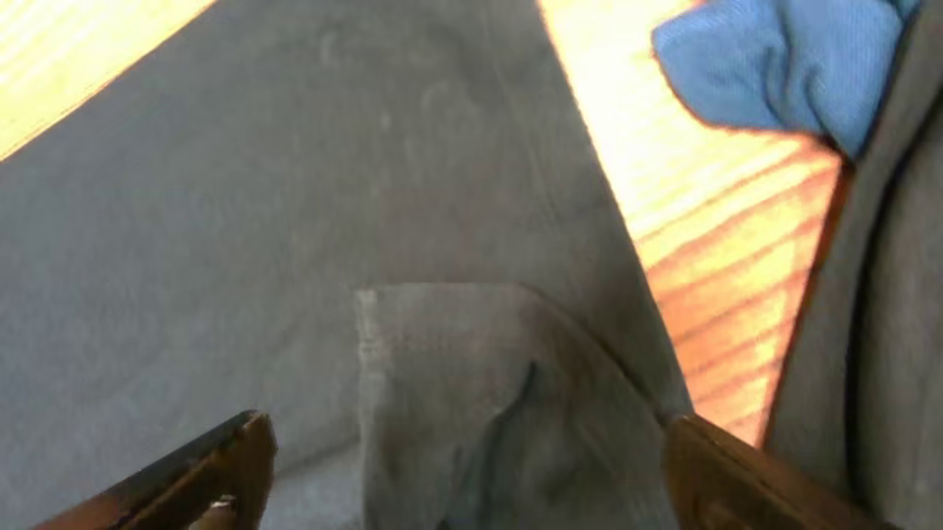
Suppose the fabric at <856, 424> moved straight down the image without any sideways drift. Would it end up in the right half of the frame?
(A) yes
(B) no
A
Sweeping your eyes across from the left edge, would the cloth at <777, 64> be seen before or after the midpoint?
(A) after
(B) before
A
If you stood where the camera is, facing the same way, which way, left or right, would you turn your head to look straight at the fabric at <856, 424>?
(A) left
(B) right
B
